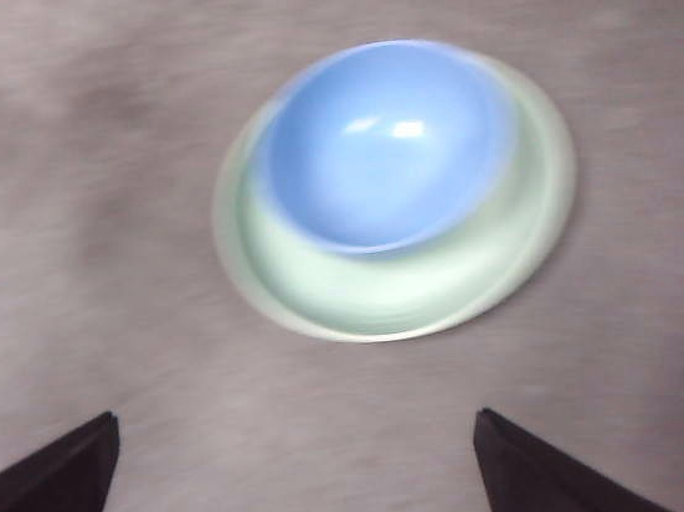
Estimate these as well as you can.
The blue bowl has a width of 13.6 centimetres.
The straight-line distance between the blue bowl at pixel (x=386, y=140) and the green plate at pixel (x=386, y=303) is 11.6 centimetres.
The depth of the blue bowl is 37.2 centimetres.
